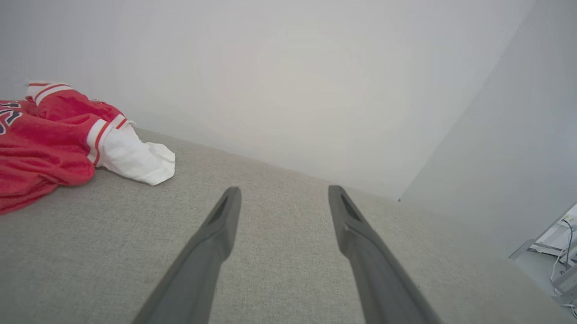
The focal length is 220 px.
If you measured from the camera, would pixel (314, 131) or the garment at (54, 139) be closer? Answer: garment at (54, 139)
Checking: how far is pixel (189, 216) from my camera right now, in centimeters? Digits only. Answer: 26.9
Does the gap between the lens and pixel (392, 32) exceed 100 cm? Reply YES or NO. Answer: NO
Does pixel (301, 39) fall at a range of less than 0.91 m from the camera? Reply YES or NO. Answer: YES
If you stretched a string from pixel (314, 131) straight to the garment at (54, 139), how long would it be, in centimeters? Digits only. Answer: 54.8
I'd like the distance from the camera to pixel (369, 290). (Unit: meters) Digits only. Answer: 0.063
